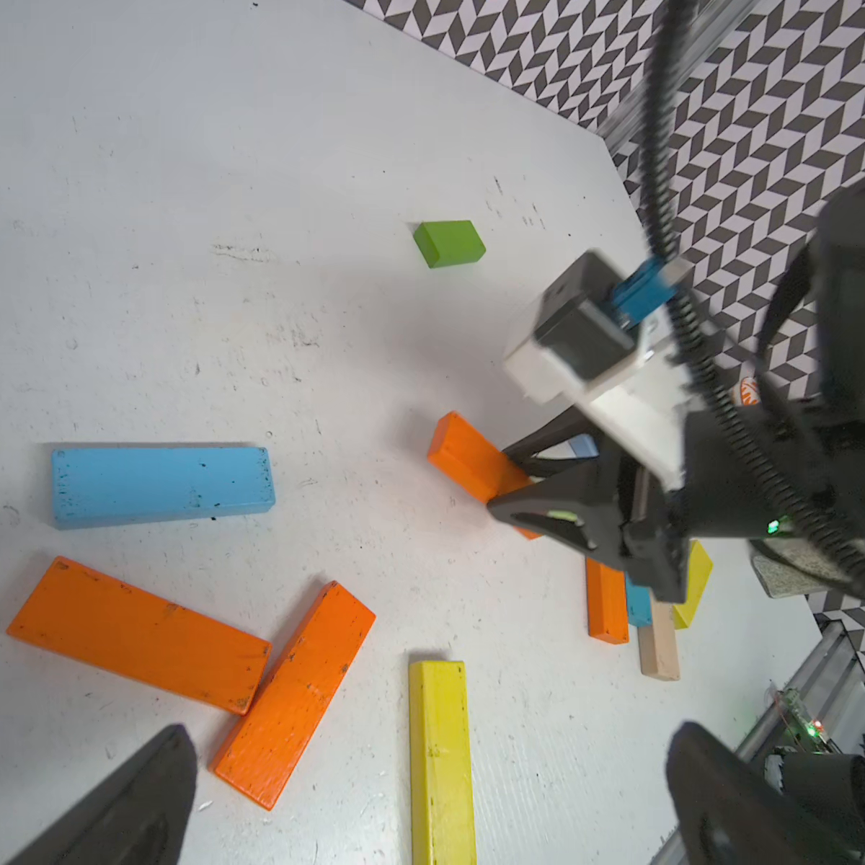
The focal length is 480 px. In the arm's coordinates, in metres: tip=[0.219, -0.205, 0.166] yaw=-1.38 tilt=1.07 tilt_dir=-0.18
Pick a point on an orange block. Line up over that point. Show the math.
Orange block: pixel (261, 752)
Spot straight below the gripper: (218, 737)
Gap right in the picture ≈ 0.016 m
Gap up in the picture ≈ -0.005 m
Picture right, in the arm's axes = (cos(yaw), sin(yaw)) = (cos(-1.38), sin(-1.38)) = (0.190, -0.982)
Picture up, in the arm's axes = (-sin(yaw), cos(yaw)) = (0.982, 0.190)
Move = gap right × picture right + gap up × picture up = 0.016 × (0.190, -0.982) + (-0.005) × (0.982, 0.190) = (-0.002, -0.017) m
Goal = tip + move = (0.219, -0.205) + (-0.002, -0.017) = (0.217, -0.222) m
Length of the move = √((-0.002)² + (-0.017)²) = 0.017 m
Lined up before the move (within 0.02 m)? 0.017 < 0.02, so yes
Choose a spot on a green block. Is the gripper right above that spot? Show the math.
Green block: pixel (448, 241)
Spot straight below the gripper: (218, 737)
Gap right in the picture ≈ 0.118 m
Gap up in the picture ≈ 0.336 m
Picture right, in the arm's axes = (cos(yaw), sin(yaw)) = (cos(-1.38), sin(-1.38)) = (0.190, -0.982)
Picture up, in the arm's axes = (-sin(yaw), cos(yaw)) = (0.982, 0.190)
Move = gap right × picture right + gap up × picture up = 0.118 × (0.190, -0.982) + 0.336 × (0.982, 0.190) = (0.352, -0.052) m
Goal = tip + move = (0.219, -0.205) + (0.352, -0.052) = (0.571, -0.257) m
Length of the move = √(0.352² + (-0.052)²) = 0.356 m
Lined up (within 0.02 m)? 0.356 ≥ 0.02, so no
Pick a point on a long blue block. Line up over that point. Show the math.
Long blue block: pixel (112, 484)
Spot straight below the gripper: (218, 737)
Gap right in the picture ≈ -0.063 m
Gap up in the picture ≈ 0.087 m
Picture right, in the arm's axes = (cos(yaw), sin(yaw)) = (cos(-1.38), sin(-1.38)) = (0.190, -0.982)
Picture up, in the arm's axes = (-sin(yaw), cos(yaw)) = (0.982, 0.190)
Move = gap right × picture right + gap up × picture up = -0.063 × (0.190, -0.982) + 0.087 × (0.982, 0.190) = (0.073, 0.078) m
Goal = tip + move = (0.219, -0.205) + (0.073, 0.078) = (0.292, -0.127) m
Length of the move = √(0.073² + 0.078²) = 0.107 m
Lined up before the move (within 0.02 m)? 0.107 ≥ 0.02, so no
